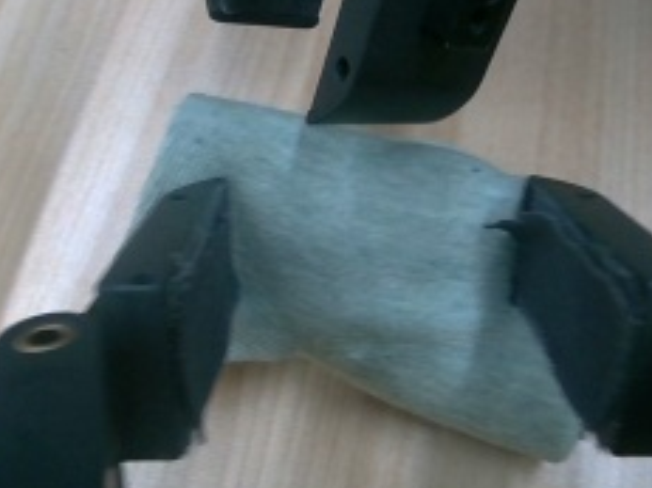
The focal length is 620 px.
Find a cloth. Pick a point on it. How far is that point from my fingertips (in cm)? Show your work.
Where the fingertips would meet: pixel (360, 210), depth ≈ 10.8 cm
Cloth: pixel (371, 260), depth ≈ 10.7 cm
Ahead = object depth − fingertip depth = 10.7 − 10.8 = -0.1 cm
Right of the fingertips ≈ 0.2 cm
Down from the fingertips ≈ 0.9 cm
Straight-line distance = √(ahead² + right² + down²) = √((-0.1)² + 0.2² + 0.9²) = 0.9 cm
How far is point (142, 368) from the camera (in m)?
0.073
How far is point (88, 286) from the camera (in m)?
0.137
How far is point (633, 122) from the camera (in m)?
0.139
